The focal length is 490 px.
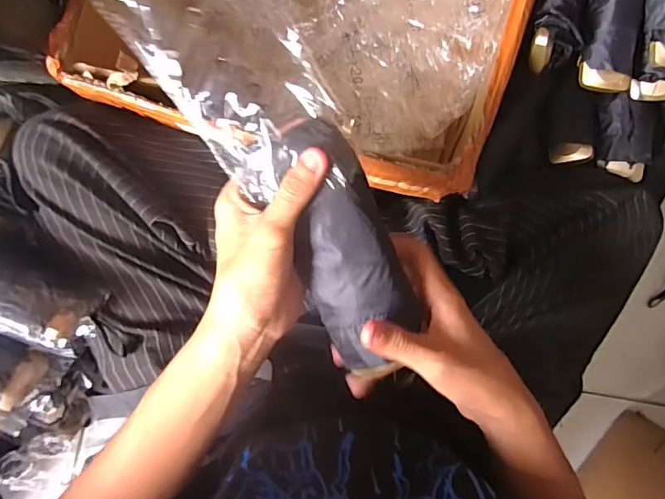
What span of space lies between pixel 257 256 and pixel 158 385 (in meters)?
0.10

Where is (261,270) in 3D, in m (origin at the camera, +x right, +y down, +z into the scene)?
(-0.040, 0.011, 0.295)

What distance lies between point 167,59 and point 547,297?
0.41 m

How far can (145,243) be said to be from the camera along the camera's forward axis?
0.47 metres

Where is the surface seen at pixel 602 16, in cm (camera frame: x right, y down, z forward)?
(27.2, -23.4, 44.9)

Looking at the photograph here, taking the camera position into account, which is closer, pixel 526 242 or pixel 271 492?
pixel 271 492

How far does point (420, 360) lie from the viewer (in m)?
0.30

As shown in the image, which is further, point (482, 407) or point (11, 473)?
point (11, 473)

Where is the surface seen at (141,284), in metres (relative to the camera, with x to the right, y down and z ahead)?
(-0.172, 0.030, 0.478)

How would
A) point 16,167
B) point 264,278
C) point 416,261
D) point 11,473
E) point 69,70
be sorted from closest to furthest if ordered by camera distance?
point 264,278 < point 416,261 < point 69,70 < point 16,167 < point 11,473

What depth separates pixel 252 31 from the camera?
30.3 cm

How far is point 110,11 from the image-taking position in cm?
29.3

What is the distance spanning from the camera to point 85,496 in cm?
32.3

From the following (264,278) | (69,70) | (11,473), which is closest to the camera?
(264,278)

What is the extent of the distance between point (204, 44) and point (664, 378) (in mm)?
717

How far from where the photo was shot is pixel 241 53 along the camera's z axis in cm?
30.3

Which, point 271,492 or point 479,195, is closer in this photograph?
point 271,492

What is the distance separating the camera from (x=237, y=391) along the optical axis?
325 millimetres

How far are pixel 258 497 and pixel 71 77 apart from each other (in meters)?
0.35

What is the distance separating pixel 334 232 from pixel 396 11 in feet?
1.27

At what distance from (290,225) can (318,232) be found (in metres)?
0.02

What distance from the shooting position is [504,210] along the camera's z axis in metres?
0.51

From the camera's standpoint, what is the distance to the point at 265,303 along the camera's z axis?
11.87 inches
